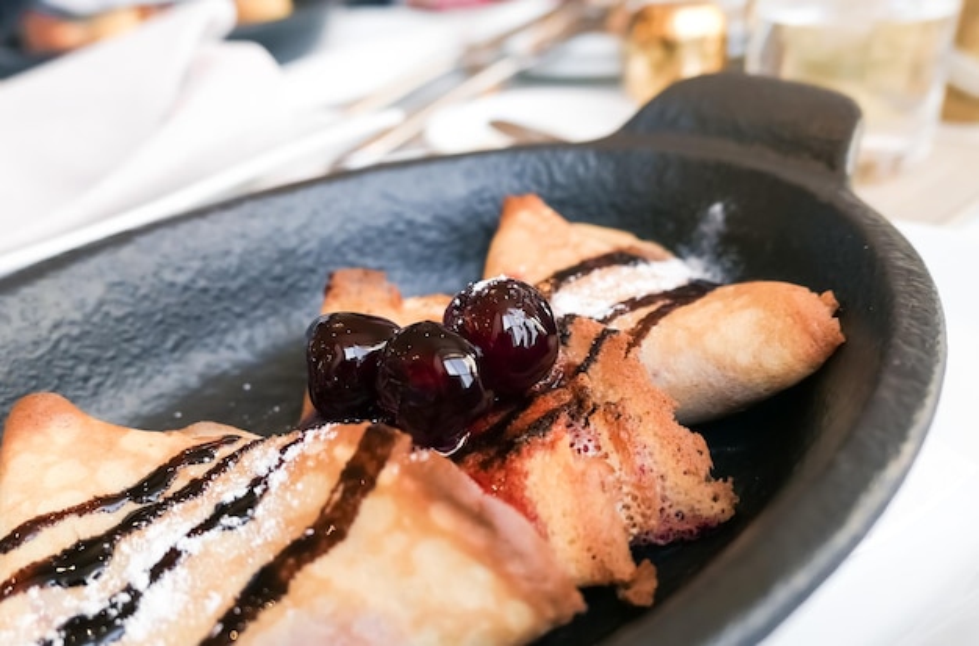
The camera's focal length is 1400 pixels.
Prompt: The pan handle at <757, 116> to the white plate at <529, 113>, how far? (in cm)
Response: 19.4 cm.

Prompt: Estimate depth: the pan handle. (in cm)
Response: 37.9 cm.

